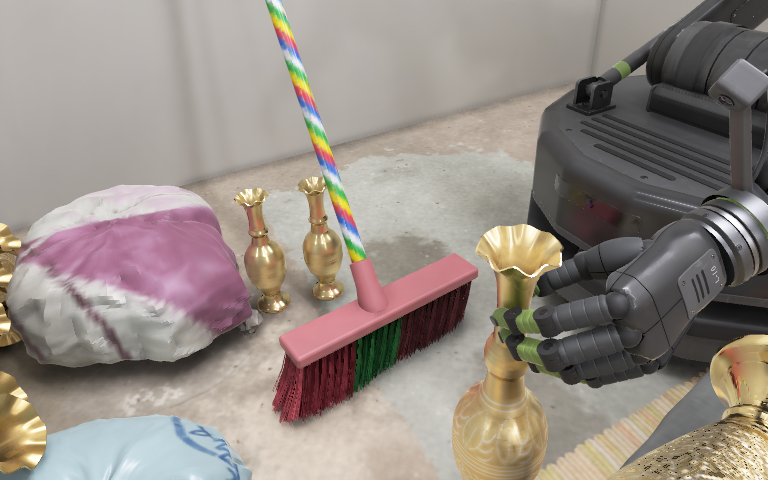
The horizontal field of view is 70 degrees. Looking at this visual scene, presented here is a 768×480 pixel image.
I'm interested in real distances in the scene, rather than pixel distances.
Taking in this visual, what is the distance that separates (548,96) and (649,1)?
1.130 ft

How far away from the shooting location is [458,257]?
79.9 centimetres

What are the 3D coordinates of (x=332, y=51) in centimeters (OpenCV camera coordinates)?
(-12.0, -43.9, 127.9)

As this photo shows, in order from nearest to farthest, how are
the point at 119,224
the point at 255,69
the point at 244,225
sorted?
the point at 119,224
the point at 244,225
the point at 255,69

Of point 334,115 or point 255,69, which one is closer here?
point 255,69

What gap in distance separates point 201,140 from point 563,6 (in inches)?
41.62

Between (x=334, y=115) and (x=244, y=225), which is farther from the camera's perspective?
(x=334, y=115)

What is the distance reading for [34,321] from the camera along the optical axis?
0.706m

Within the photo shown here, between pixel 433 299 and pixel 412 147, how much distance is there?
0.690 metres

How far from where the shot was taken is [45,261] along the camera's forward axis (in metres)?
0.747

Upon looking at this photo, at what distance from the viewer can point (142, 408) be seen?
72.3 cm

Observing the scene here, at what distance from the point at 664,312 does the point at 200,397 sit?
595 mm

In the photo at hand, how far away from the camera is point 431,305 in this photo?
0.757 m

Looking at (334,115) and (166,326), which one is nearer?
(166,326)

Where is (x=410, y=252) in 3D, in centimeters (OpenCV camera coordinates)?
(4.8, 2.2, 98.6)

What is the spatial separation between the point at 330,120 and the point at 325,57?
15.3cm

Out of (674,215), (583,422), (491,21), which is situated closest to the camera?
(674,215)

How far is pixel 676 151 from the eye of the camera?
2.320 ft

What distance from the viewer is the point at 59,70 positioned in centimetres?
103.7

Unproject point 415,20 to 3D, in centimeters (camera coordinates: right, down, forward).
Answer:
(7.7, -53.7, 134.3)

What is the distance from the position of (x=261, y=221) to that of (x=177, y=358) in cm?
21.9

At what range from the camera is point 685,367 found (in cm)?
73.1

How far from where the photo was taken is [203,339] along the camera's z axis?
75.9cm
